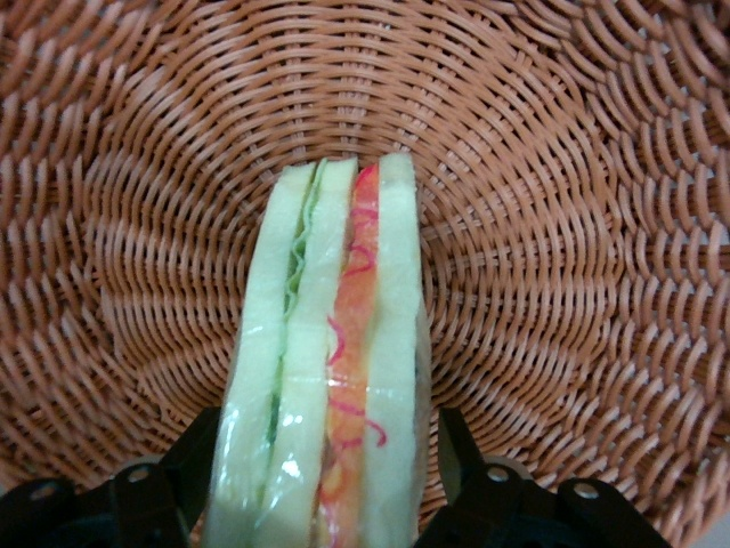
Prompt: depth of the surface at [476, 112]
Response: 157 millimeters

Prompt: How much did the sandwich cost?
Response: Can't tell from the photo.

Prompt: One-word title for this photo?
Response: Sandwich

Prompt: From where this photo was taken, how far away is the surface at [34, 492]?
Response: 100 millimeters

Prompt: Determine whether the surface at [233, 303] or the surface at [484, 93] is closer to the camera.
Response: the surface at [484, 93]

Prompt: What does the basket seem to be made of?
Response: It seems to be made of woven brown wicker or a similar plastic weave.

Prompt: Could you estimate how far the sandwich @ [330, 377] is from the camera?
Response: 111 millimeters

